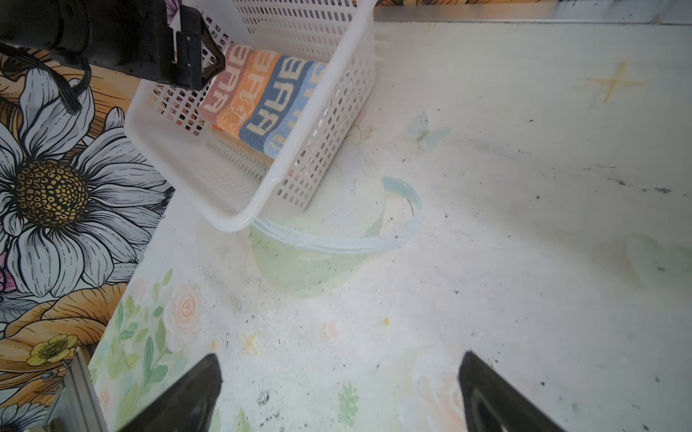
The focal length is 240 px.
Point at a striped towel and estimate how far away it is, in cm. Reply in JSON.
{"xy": [253, 104], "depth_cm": 34.0}
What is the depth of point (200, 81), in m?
0.249
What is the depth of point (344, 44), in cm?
19.6
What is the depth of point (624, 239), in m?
0.175
